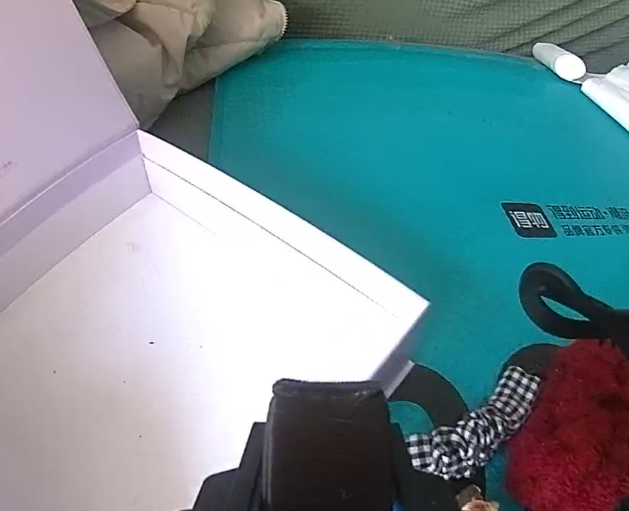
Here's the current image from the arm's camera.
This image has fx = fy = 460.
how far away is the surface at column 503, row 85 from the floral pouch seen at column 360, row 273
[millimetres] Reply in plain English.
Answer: The camera can't see the floral pouch from here.
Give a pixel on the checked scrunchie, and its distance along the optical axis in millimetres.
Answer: column 471, row 434, 194 mm
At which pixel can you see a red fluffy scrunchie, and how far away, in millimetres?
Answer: column 576, row 434, 168 mm
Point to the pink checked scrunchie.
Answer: I don't see any pink checked scrunchie in this image.
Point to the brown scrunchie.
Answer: I don't see the brown scrunchie anywhere in the frame.
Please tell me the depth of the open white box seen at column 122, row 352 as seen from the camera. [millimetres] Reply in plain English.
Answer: The depth is 242 mm.
